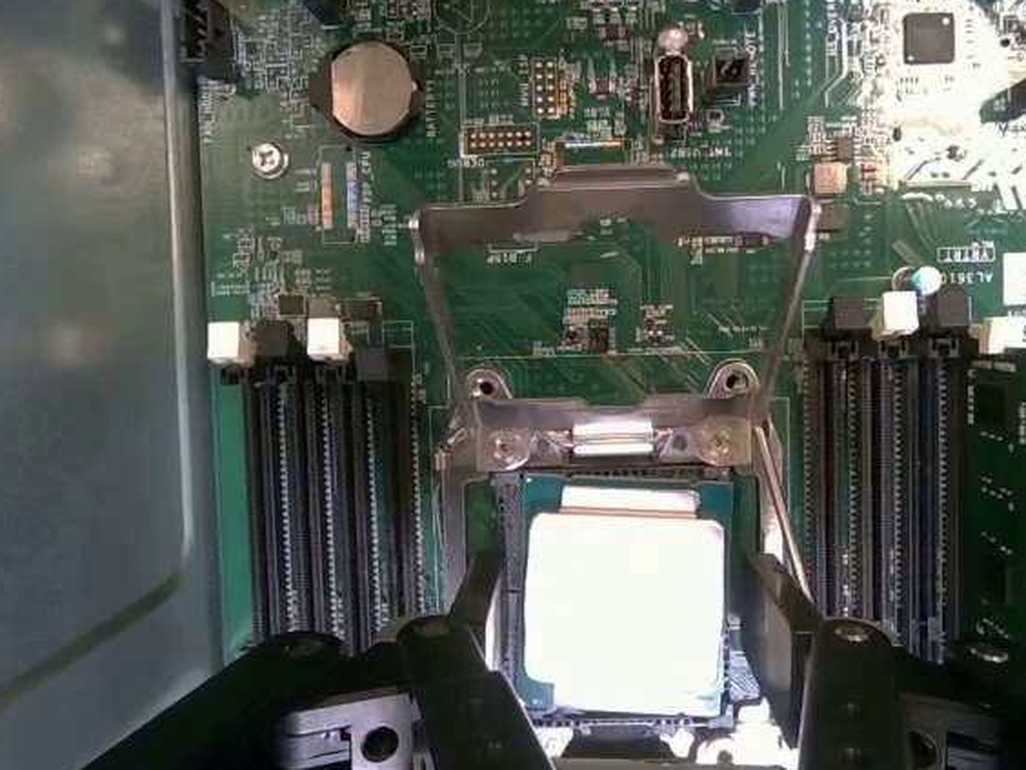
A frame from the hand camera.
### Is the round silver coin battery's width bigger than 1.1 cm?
yep

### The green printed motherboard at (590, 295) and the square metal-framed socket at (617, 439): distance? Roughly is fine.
roughly 3 cm

